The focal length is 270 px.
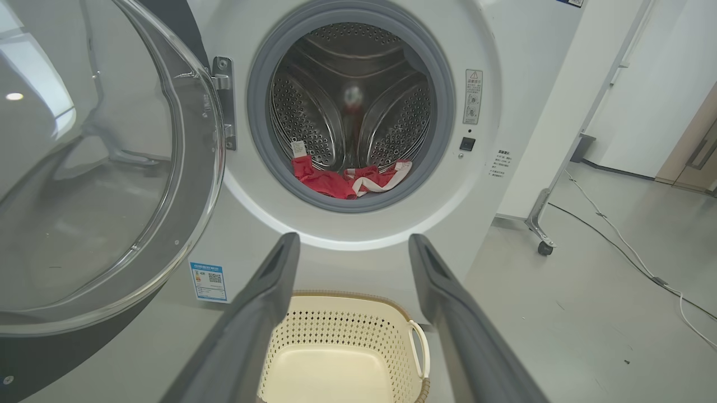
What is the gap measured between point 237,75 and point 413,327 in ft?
1.620

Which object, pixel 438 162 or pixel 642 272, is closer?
pixel 438 162

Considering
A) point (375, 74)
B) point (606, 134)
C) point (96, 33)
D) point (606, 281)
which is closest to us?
point (96, 33)

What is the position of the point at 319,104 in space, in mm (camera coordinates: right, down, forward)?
(-106, -289, 700)

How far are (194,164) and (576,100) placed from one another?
1.157 m

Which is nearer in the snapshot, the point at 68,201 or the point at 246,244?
the point at 68,201

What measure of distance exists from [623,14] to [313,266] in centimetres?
115.1

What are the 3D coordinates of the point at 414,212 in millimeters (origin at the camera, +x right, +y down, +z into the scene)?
(99, -7, 500)

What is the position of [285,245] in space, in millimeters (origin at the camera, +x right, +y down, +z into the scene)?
(-25, 10, 93)

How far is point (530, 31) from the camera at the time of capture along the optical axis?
34.8 centimetres

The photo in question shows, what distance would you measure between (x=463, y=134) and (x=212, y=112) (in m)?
0.353

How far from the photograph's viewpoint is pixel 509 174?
1.471 ft

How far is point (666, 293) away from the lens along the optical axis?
1.003m

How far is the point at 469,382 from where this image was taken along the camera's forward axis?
0.183ft

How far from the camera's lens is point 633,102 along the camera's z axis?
2.378m

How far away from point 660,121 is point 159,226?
3855 mm

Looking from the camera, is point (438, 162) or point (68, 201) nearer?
point (68, 201)

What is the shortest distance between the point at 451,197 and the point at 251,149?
0.349 meters

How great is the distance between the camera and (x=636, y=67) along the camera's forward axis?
2232 millimetres

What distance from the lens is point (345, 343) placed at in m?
0.568

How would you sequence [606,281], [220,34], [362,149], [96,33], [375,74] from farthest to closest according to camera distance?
[606,281] > [362,149] > [375,74] > [220,34] > [96,33]

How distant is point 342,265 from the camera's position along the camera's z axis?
53.8 centimetres

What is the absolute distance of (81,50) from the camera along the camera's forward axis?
0.191 m
